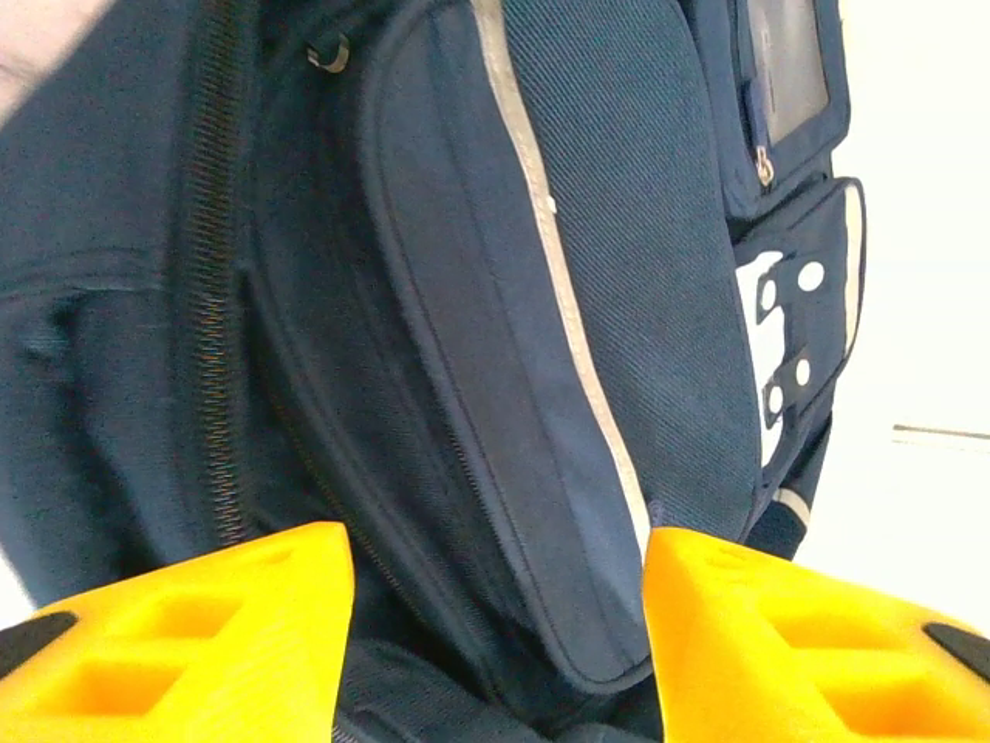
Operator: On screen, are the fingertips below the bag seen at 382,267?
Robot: yes
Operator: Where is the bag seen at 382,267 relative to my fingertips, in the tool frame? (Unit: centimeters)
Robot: 3.0 cm left, 2.1 cm up and 7.5 cm forward
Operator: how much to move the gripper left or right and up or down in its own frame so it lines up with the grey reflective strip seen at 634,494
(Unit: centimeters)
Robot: 4.7 cm right and 6.9 cm down
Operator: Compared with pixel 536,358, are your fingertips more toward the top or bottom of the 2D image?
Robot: bottom
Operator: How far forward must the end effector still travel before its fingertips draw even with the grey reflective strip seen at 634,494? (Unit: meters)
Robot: about 0.094 m
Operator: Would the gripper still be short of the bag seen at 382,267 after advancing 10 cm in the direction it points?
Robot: no
